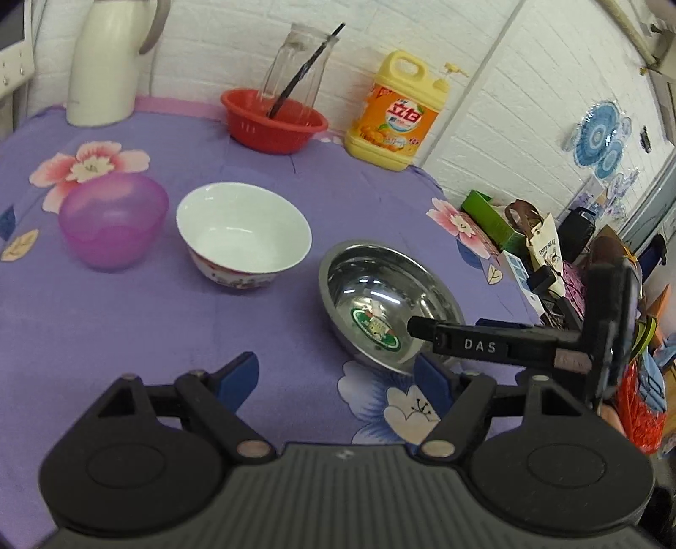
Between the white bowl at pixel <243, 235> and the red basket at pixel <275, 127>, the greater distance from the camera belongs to the red basket.
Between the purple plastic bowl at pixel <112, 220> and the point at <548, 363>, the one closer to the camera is the point at <548, 363>.
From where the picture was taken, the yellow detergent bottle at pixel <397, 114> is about 51.6 cm away.
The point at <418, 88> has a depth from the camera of 48.4 cm.
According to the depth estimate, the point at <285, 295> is 27.0 cm from the camera.
